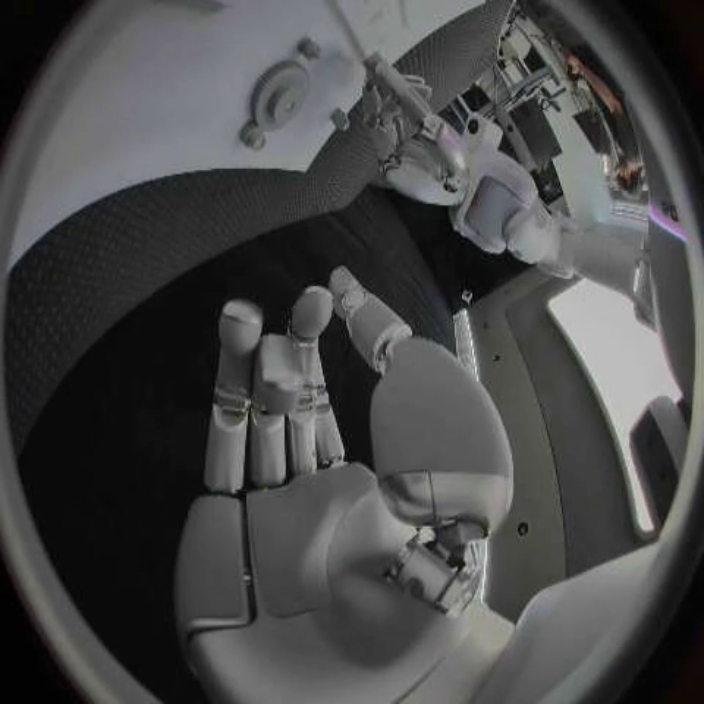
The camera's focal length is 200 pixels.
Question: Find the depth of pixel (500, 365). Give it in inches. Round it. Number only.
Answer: 77

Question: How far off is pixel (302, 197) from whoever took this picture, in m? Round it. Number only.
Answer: 0.37

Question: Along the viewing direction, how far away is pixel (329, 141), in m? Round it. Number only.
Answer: 0.26

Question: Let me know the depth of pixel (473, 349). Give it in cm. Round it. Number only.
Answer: 242

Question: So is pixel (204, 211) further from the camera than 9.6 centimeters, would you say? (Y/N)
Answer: Y

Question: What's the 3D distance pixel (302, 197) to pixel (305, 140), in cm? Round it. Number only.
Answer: 17

